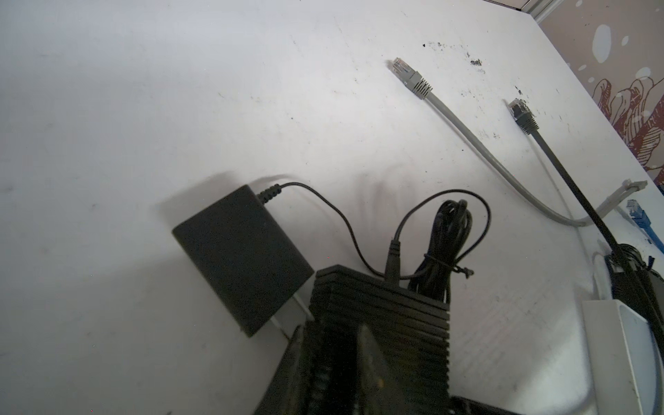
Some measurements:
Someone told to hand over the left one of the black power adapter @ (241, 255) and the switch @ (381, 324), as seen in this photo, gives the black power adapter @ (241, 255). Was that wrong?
no

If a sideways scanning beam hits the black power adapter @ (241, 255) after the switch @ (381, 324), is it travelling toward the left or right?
left

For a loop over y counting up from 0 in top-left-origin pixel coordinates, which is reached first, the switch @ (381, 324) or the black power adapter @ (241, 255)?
the black power adapter

